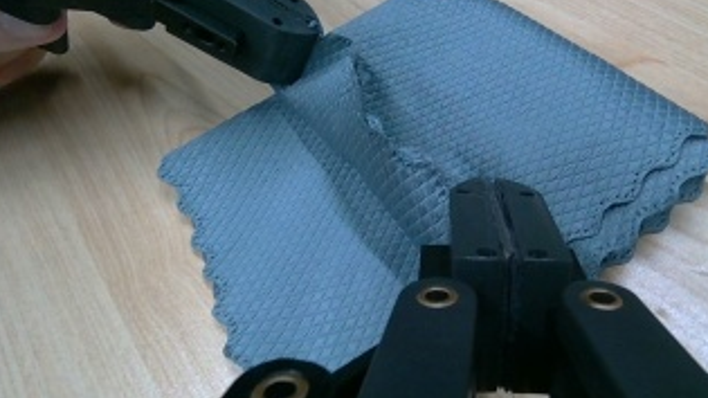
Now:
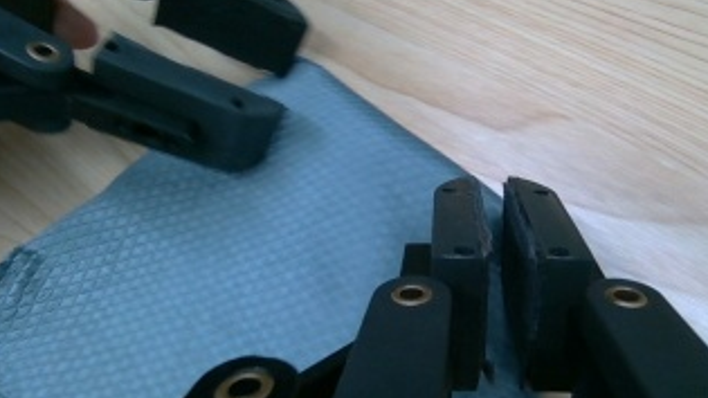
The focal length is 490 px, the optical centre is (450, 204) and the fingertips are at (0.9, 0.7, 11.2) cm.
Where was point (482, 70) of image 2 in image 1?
[593, 23]
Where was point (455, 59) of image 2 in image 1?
[570, 12]
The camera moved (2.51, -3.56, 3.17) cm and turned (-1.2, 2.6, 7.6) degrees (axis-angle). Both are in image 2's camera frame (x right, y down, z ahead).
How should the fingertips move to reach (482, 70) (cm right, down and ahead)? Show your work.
In image 1: (593, 23)
Lens distortion: small
With the camera's turn undone = (593, 23) rotated by (1.2, -2.6, -7.6) degrees = (545, -3)
Disparity in y = -3 - 70 = -73 px
Pixels from centre = -3 - 204 = -207 px
Depth = (focal length * move down - pixels from centre * move ahead) / disparity = (490 * (-3.56) - (-207) * 3.17) / (-73) = (-1744.4 - (-656.19)) / (-73) = -1088.21 / (-73) = 14.9 cm
Right of the camera = (x - centre x) * depth / focal length = (482 - 450) * 14.9 / 490 = 1.0 cm
Down from the camera = (y - centre y) * depth / focal length = (70 - 204) * 14.9 / 490 = -4.1 cm
From the fingertips = (right, down, depth) - fingertips = (1.0, -4.1, 14.9) - (0.9, 0.7, 11.2) = (0.1, -4.8, 3.7) cm
Between the fingers? no
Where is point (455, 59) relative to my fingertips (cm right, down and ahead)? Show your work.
In image 1: (570, 12)
Lens distortion: small
With the camera's turn undone = (570, 12) rotated by (1.2, -2.6, -7.6) degrees = (521, -11)
Disparity in y = -11 - 59 = -70 px
Pixels from centre = -11 - 204 = -215 px
Depth = (focal length * move down - pixels from centre * move ahead) / disparity = (490 * (-3.56) - (-215) * 3.17) / (-70) = (-1744.4 - (-681.55)) / (-70) = -1062.85 / (-70) = 15.2 cm
Right of the camera = (x - centre x) * depth / focal length = (455 - 450) * 15.2 / 490 = 0.2 cm
Down from the camera = (y - centre y) * depth / focal length = (59 - 204) * 15.2 / 490 = -4.5 cm
From the fingertips = (right, down, depth) - fingertips = (0.2, -4.5, 15.2) - (0.9, 0.7, 11.2) = (-0.7, -5.2, 4.0) cm
Between the fingers? no
